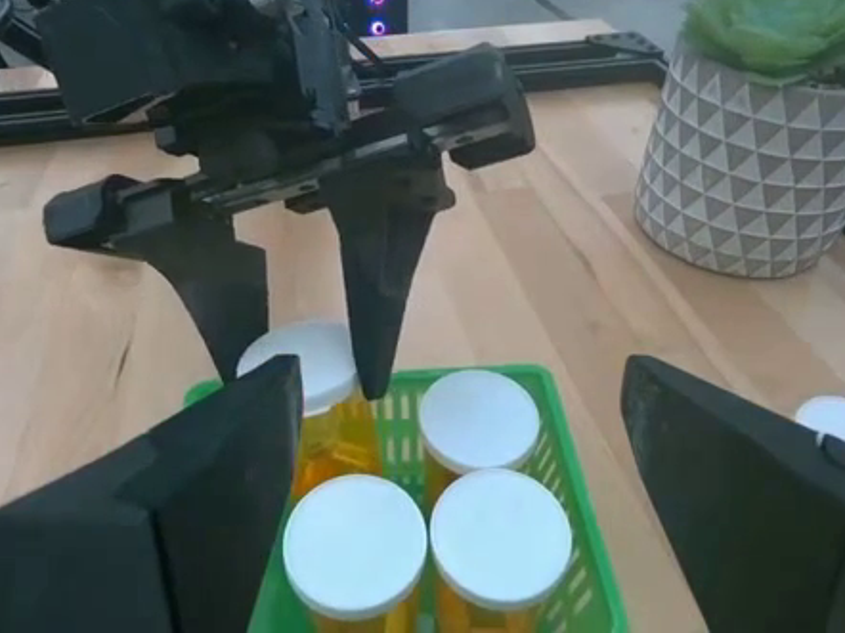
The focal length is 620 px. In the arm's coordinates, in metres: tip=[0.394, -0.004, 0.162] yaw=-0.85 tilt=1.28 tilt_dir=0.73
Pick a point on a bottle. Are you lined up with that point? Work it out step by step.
Bottle: pixel (478, 419)
Spot straight below the gripper: below the image
Error right in the image ≈ 0.013 m
Error up in the image ≈ 0.078 m
Image right, in the arm's axes = (cos(yaw), sin(yaw)) = (cos(-0.85), sin(-0.85)) = (0.660, -0.751)
Image up, in the arm's axes = (-sin(yaw), cos(yaw)) = (0.751, 0.660)
Move = error right · image right + error up · image up = 0.013 · (0.660, -0.751) + 0.078 · (0.751, 0.660) = (0.067, 0.042) m
Target = tip + move = (0.394, -0.004) + (0.067, 0.042) = (0.461, 0.038) m
Distance to move = √(0.067² + 0.042²) = 0.079 m
Lined up (within 0.02 m)? 0.079 ≥ 0.02, so no
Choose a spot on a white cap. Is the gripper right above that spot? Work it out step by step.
White cap: pixel (499, 524)
Spot straight below the gripper: below the image
Error right in the image ≈ 0.016 m
Error up in the image ≈ 0.035 m
Image right, in the arm's axes = (cos(yaw), sin(yaw)) = (cos(-0.85), sin(-0.85)) = (0.660, -0.751)
Image up, in the arm's axes = (-sin(yaw), cos(yaw)) = (0.751, 0.660)
Move = error right · image right + error up · image up = 0.016 · (0.660, -0.751) + 0.035 · (0.751, 0.660) = (0.037, 0.011) m
Target = tip + move = (0.394, -0.004) + (0.037, 0.011) = (0.431, 0.007) m
Distance to move = √(0.037² + 0.011²) = 0.039 m
Lined up (within 0.02 m)? 0.039 ≥ 0.02, so no
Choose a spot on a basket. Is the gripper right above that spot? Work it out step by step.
Basket: pixel (580, 591)
Spot straight below the gripper: below the image
Error right in the image ≈ 0.042 m
Error up in the image ≈ 0.023 m
Image right, in the arm's axes = (cos(yaw), sin(yaw)) = (cos(-0.85), sin(-0.85)) = (0.660, -0.751)
Image up, in the arm's axes = (-sin(yaw), cos(yaw)) = (0.751, 0.660)
Move = error right · image right + error up · image up = 0.042 · (0.660, -0.751) + 0.023 · (0.751, 0.660) = (0.045, -0.016) m
Target = tip + move = (0.394, -0.004) + (0.045, -0.016) = (0.439, -0.020) m
Distance to move = √(0.045² + (-0.016)²) = 0.048 m
Lined up (within 0.02 m)? 0.048 ≥ 0.02, so no
